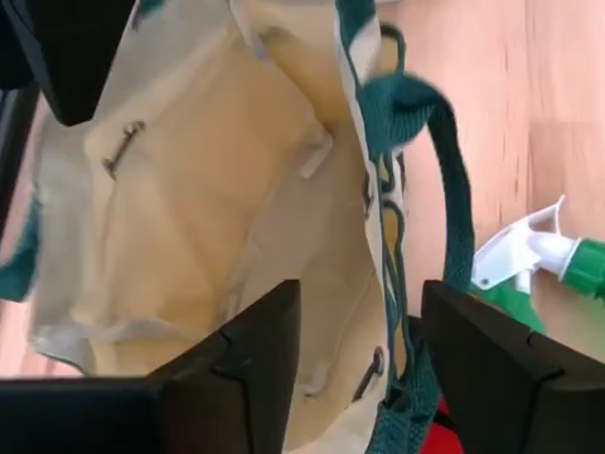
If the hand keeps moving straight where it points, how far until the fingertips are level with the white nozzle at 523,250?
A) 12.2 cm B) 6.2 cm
A) 12.2 cm
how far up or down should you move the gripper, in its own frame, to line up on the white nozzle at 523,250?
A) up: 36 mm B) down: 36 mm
B) down: 36 mm
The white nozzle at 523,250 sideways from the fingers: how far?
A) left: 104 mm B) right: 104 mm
B) right: 104 mm
